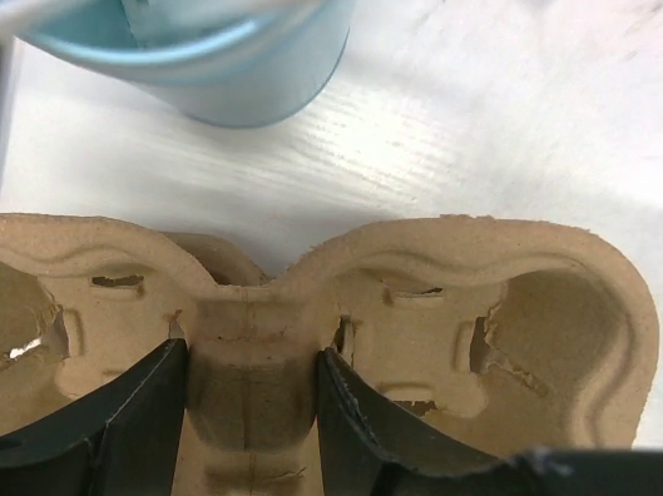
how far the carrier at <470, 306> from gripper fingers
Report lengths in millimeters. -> roughly 75 mm
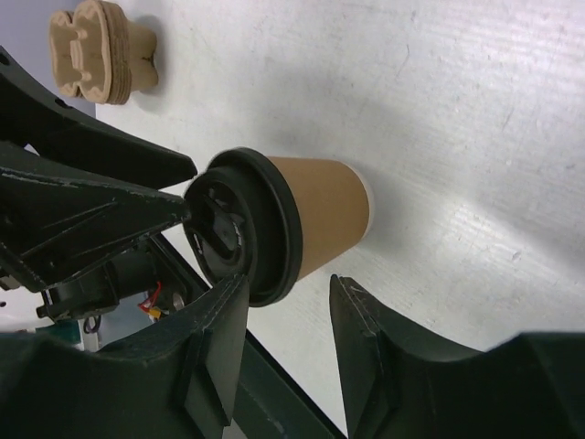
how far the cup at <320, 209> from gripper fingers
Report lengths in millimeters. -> roughly 53 mm
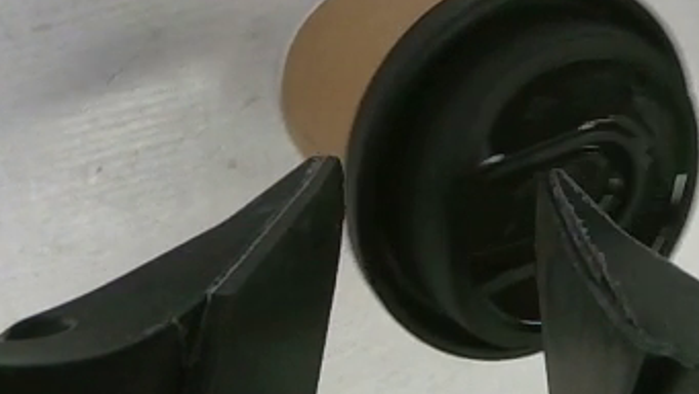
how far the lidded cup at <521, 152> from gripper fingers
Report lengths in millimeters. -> roughly 21 mm
